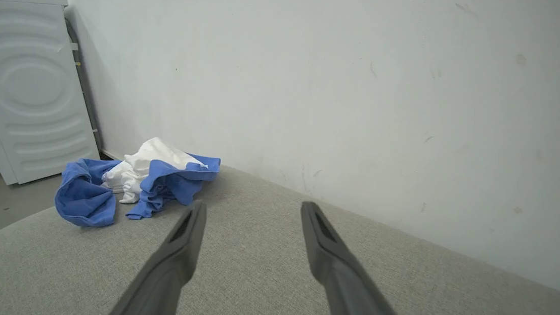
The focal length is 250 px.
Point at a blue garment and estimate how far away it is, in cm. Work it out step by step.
Position in the image: (84, 200)
Edges: (58, 189), (113, 194)
Size in the image = √((113 - 58)² + (194 - 189)²) = 55 px
True size ≈ 8.6 cm
Depth = focal length · true size / size in the image = 250 · 8.6 / 55 = 39.1 cm
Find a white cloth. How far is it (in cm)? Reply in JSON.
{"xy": [122, 179], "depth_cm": 43.4}
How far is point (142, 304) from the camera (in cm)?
6.5
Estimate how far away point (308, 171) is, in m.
0.612
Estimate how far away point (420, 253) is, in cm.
31.8
